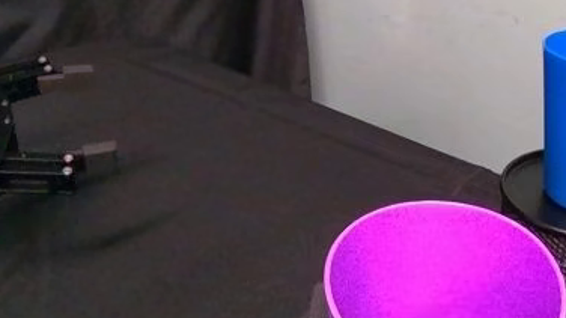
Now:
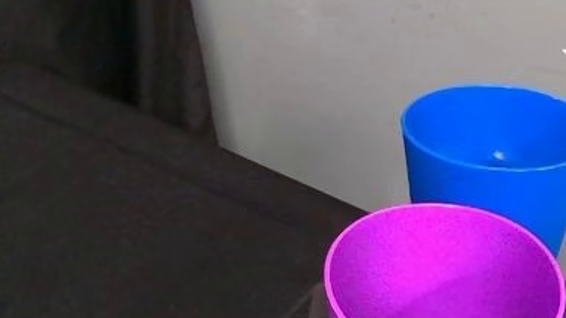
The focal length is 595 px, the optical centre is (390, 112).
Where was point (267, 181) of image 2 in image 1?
[386, 138]
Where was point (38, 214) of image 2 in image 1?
[208, 151]
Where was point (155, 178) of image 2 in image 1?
[295, 132]
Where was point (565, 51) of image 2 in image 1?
out of view
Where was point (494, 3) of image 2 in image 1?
out of view
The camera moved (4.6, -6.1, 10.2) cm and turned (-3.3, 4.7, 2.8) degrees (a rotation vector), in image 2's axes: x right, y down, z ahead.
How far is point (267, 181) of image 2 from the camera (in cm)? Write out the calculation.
Same point in image 1: (386, 138)
Lens distortion: small
Without the rotation = (386, 138) rotated by (3.3, -4.7, -2.8) degrees = (338, 105)
Parallax in y = 105 - 181 = -76 px
Pixels from centre = 105 - 112 = -7 px
Depth = (focal length * move down - pixels from centre * move ahead) / parallax = (595 * (-6.1) - (-7) * 10.2) / (-76) = (-3629.5 - (-71.4)) / (-76) = -3558.1 / (-76) = 46.8 cm
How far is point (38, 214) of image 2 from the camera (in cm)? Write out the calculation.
Same point in image 1: (208, 151)
Lens distortion: small
Without the rotation = (208, 151) rotated by (3.3, -4.7, -2.8) degrees = (155, 128)
Parallax in x = 155 - 38 = 117 px
Pixels from centre = 155 - 390 = -235 px
Depth = (focal length * move right - pixels from centre * move ahead) / parallax = (595 * 4.6 - (-235) * 10.2) / 117 = (2737 - (-2397)) / 117 = 5134 / 117 = 43.9 cm
